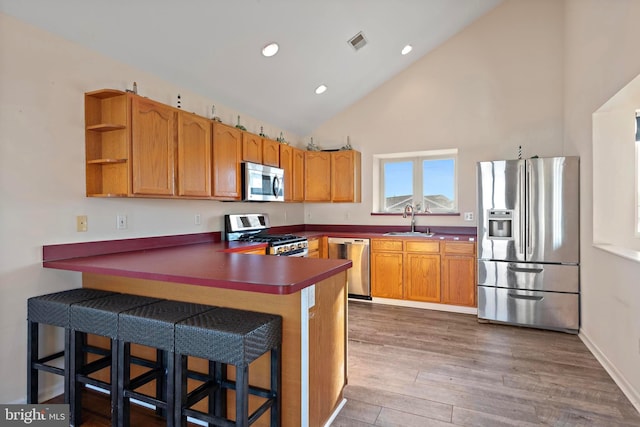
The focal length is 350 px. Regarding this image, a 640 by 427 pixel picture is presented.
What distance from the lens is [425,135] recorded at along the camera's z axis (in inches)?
186

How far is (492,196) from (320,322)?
2676 millimetres

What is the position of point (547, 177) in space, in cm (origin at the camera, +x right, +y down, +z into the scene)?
(226, -36, 349)

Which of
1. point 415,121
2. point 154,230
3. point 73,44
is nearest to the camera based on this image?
point 73,44

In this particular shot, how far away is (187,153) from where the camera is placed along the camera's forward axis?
296 cm

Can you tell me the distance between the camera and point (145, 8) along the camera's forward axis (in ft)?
7.75

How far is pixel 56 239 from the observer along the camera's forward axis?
2.30 m

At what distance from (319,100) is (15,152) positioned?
10.9 ft

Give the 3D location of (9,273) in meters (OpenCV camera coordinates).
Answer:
(-1.83, 0.35, 2.07)

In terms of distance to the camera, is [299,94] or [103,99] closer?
[103,99]

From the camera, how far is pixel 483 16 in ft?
14.4

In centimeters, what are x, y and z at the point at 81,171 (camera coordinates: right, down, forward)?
(-167, -29, 246)

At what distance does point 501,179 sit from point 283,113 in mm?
2669

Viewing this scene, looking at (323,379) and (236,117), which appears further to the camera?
(236,117)

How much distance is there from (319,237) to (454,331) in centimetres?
202

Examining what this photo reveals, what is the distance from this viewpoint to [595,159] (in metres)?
3.01

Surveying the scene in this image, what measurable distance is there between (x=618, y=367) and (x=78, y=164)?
159 inches

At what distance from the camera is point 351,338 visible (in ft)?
10.8

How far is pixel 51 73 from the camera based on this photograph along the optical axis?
7.47ft

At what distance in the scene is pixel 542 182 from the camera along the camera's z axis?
351 cm

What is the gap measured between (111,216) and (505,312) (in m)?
3.81

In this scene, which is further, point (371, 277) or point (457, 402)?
point (371, 277)

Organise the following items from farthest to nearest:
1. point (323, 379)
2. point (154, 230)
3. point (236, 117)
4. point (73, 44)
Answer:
point (236, 117) → point (154, 230) → point (73, 44) → point (323, 379)
